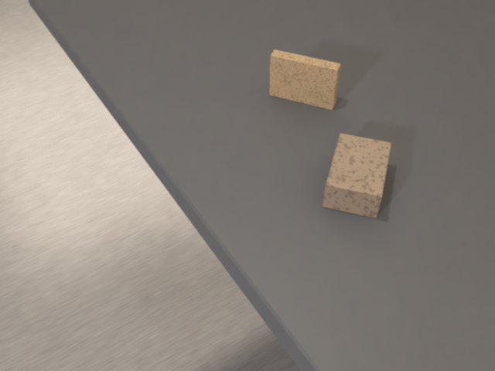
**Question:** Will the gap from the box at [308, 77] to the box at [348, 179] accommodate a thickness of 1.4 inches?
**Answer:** Yes

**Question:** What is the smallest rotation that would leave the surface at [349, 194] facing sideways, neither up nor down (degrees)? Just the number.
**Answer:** 1

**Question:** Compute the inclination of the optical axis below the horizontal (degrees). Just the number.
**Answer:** 48

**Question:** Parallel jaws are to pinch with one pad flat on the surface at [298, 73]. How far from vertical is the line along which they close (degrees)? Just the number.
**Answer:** 90

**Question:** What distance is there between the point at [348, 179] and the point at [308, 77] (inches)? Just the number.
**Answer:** 5.0

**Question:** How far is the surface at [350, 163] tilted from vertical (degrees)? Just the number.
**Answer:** 90

